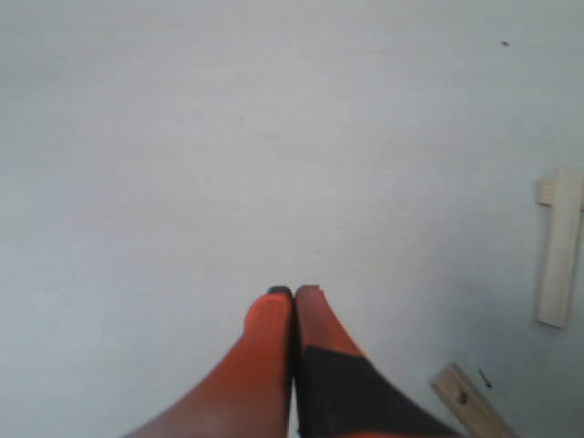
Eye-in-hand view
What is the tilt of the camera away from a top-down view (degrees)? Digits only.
17

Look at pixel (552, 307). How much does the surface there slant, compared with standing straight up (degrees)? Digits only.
88

